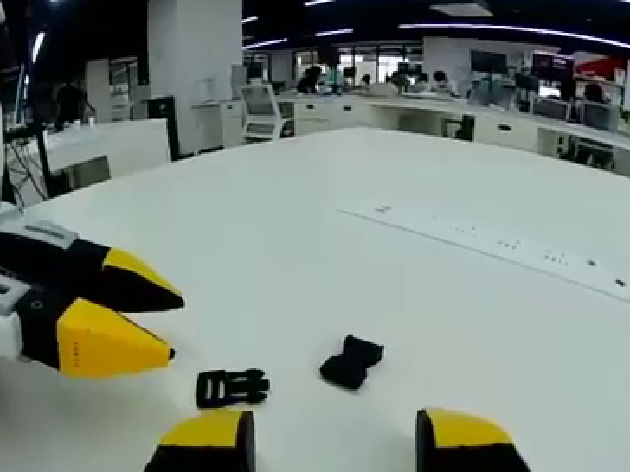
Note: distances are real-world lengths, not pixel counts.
Question: Distance between the spot at 566,433 and the spot at 97,420 please
Answer: about 220 mm

Question: For this photo, is the spot at 310,455 or the spot at 265,87 closer to the camera?
Answer: the spot at 310,455

Question: Taking 800 mm as the threshold, is the spot at 355,180 beyond it from the camera? Reply YES or NO.
Answer: NO

Question: Depth reading at the spot at 566,433?
Answer: about 119 mm

Question: Estimate the true distance between the spot at 206,446 and the spot at 227,59.
Answer: about 5110 mm

